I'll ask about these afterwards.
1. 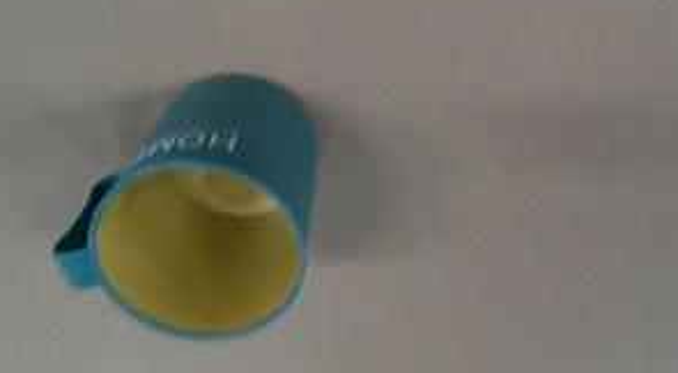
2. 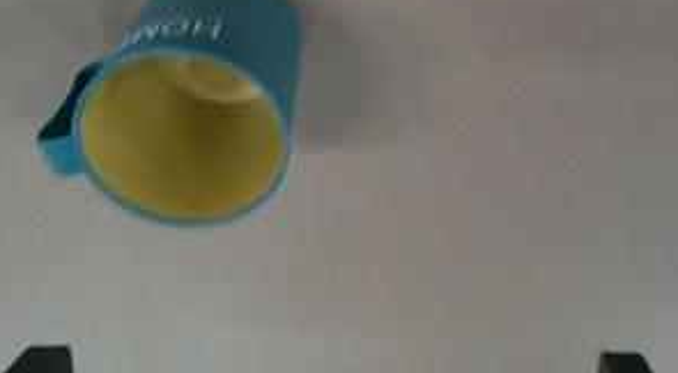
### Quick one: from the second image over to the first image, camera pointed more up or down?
up

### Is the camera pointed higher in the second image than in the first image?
no

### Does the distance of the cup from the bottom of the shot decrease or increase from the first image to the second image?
increase

